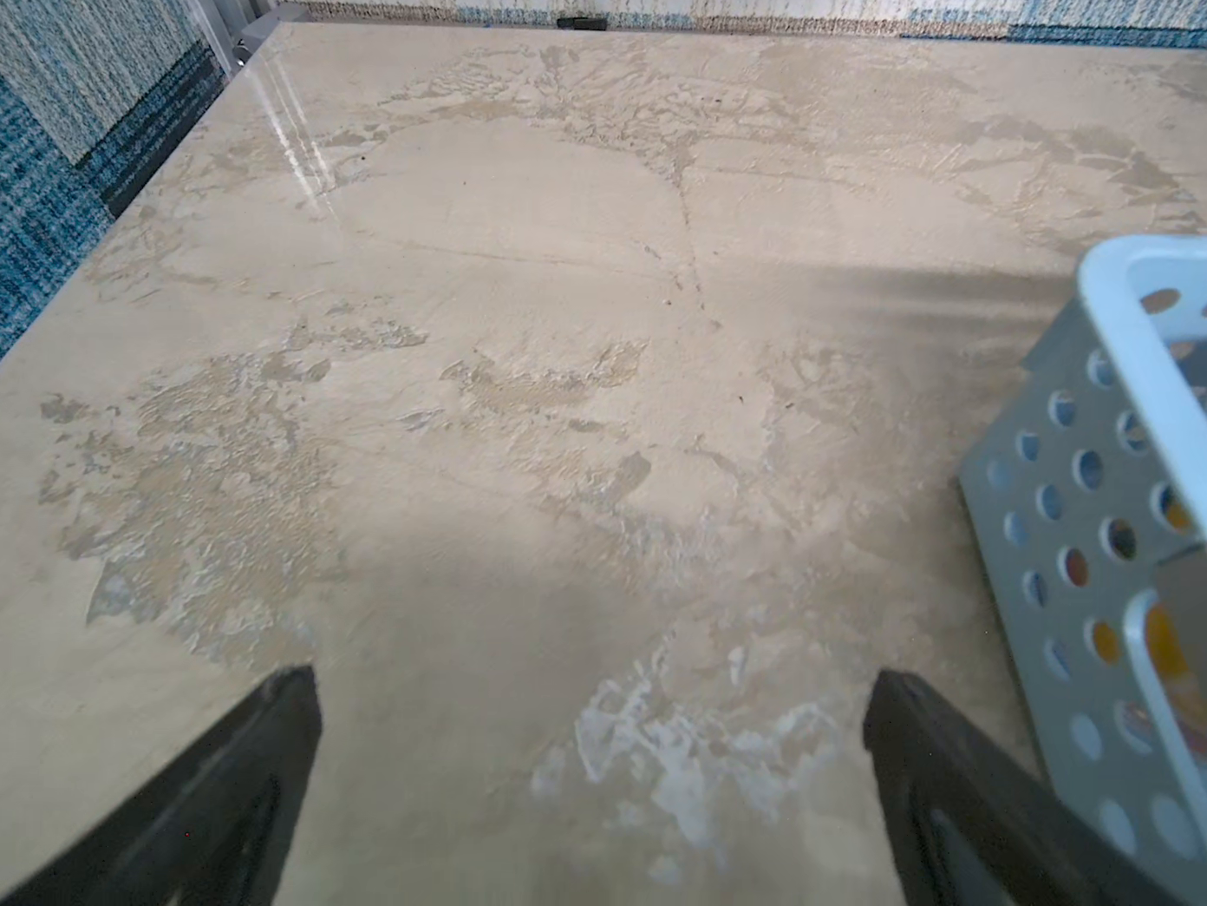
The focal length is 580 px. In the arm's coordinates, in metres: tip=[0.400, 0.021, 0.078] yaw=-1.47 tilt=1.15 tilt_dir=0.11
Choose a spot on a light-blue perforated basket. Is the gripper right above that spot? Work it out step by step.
Light-blue perforated basket: at (1103, 444)
Going straight down, the gripper lands at: (609, 759)
Error right in the image ≈ 0.098 m
Error up in the image ≈ 0.040 m
Image right, in the arm's axes = (cos(yaw), sin(yaw)) = (cos(-1.47), sin(-1.47)) = (0.101, -0.995)
Image up, in the arm's axes = (-sin(yaw), cos(yaw)) = (0.995, 0.101)
Move = error right × image right + error up × image up = 0.098 × (0.101, -0.995) + 0.040 × (0.995, 0.101) = (0.050, -0.093) m
Goal = tip + move = (0.400, 0.021) + (0.050, -0.093) = (0.450, -0.072) m
Length of the move = √(0.050² + (-0.093)²) = 0.106 m
Lined up (within 0.02 m)? 0.106 ≥ 0.02, so no
